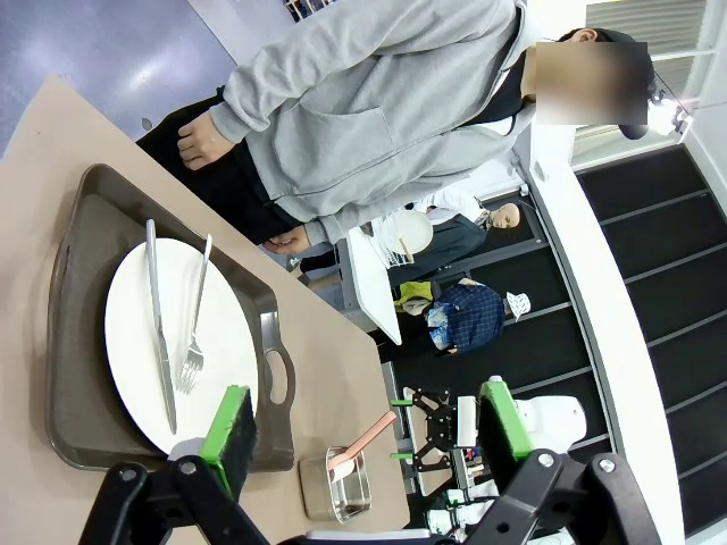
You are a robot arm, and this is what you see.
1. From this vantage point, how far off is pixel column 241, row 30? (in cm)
268.6 cm
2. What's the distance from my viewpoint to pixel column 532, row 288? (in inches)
158.3 in
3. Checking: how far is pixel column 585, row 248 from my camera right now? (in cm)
366.0 cm
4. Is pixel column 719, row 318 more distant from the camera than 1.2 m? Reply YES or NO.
YES
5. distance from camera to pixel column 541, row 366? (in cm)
379.5 cm
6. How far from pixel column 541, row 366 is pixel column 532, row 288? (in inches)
31.4 in
